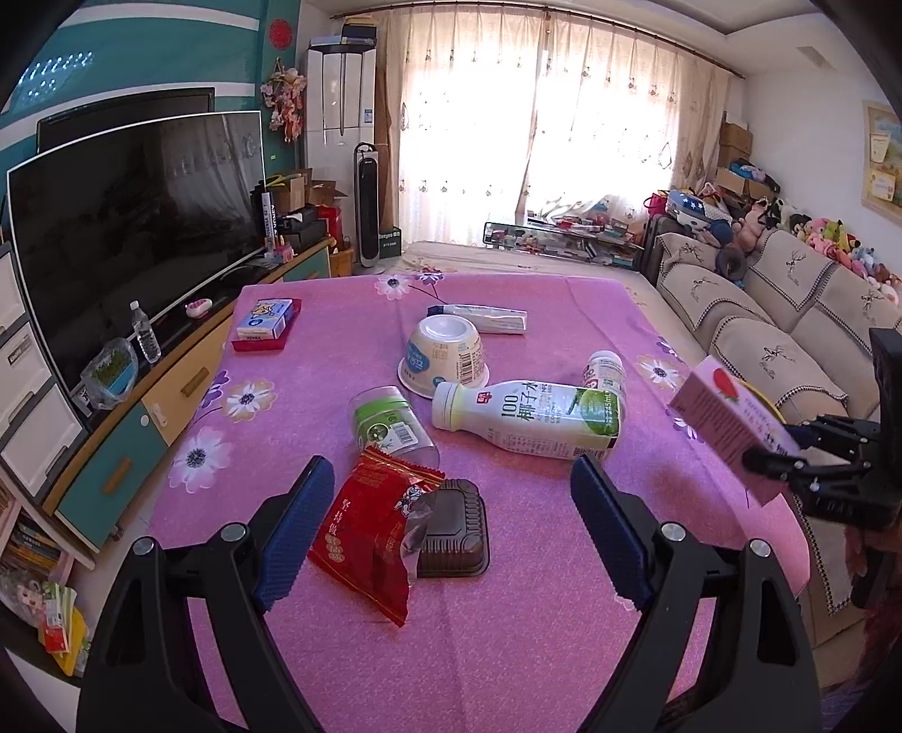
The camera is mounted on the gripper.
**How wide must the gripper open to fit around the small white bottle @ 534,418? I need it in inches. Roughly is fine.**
My estimate is 2 inches.

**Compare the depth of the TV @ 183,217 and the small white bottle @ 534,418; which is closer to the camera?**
The small white bottle, by the look of it.

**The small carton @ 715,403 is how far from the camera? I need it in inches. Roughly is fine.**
The small carton @ 715,403 sits about 8 inches away.

